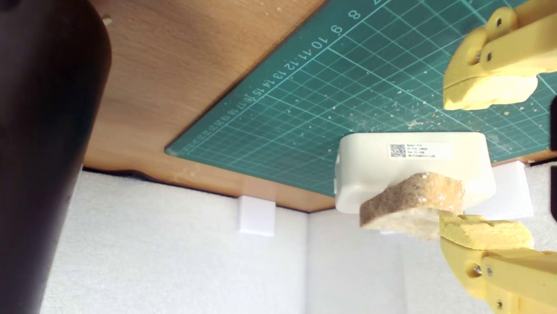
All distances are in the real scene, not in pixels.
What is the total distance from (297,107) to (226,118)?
2.91 inches

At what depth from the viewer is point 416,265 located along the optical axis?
0.48m

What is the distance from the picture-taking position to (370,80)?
9.85 inches

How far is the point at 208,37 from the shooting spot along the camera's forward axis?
22.0 centimetres

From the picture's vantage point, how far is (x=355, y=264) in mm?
565

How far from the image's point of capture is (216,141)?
374 mm

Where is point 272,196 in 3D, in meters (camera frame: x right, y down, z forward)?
(0.005, 0.058, 0.601)

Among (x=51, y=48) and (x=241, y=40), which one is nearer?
(x=51, y=48)

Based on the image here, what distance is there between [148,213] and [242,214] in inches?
6.46

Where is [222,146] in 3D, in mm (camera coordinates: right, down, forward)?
(-57, -24, 387)

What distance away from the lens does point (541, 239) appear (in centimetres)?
36.1

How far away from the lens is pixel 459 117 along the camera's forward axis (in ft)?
0.96

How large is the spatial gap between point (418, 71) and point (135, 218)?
436mm

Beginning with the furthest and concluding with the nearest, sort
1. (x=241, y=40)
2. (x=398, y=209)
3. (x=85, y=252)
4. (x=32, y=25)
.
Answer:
(x=85, y=252), (x=398, y=209), (x=241, y=40), (x=32, y=25)

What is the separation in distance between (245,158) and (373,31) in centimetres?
24.7

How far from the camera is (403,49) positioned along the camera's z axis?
0.22 metres

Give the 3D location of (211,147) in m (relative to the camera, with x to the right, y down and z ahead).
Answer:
(-0.071, -0.022, 0.392)

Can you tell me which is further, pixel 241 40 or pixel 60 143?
pixel 241 40

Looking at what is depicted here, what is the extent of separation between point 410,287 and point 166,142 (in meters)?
0.40

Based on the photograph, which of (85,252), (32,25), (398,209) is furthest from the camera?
(85,252)

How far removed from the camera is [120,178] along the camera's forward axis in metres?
0.50

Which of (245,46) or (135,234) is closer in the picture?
(245,46)

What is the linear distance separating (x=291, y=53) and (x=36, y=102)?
0.515ft
